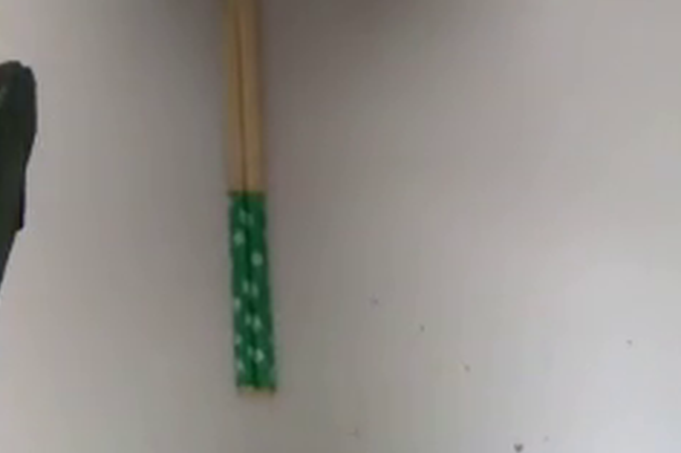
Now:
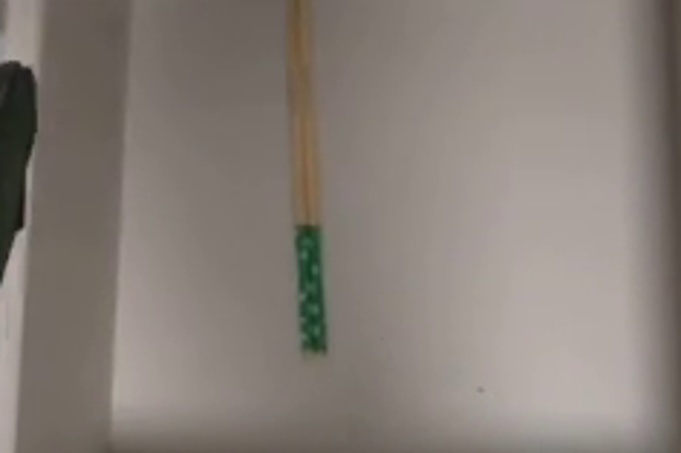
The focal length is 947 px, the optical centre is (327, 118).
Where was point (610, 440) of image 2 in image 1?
out of view
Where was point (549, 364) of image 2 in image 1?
[626, 407]
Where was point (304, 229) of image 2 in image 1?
[240, 197]
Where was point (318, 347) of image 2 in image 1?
[262, 381]
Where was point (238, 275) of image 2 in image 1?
[139, 267]
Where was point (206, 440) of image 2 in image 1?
out of view
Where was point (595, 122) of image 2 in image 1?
out of view
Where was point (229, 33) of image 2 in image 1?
out of view
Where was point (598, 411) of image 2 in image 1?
out of view
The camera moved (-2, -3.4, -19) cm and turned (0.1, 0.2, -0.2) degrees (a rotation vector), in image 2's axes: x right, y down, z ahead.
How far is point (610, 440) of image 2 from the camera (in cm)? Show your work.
Match in image 1: out of view, so can't triangulate
Estimated depth ≈ 50.7 cm
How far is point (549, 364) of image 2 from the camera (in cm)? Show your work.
Match in image 1: (626, 407)
Lens distortion: small
Corrected for the turn = (626, 407) rotated by (-0.1, -0.2, 0.2) degrees = (622, 410)
Disparity in x = 622 − 549 = 73 px
Pixels from centre = 622 − 327 = 295 px
Depth = (focal length × move right − pixels from centre × move ahead) ÷ disparity = (947 × (-2) − 295 × (-19)) ÷ 73 = (-1894 − (-5605)) ÷ 73 = 3711 ÷ 73 = 50.8 cm
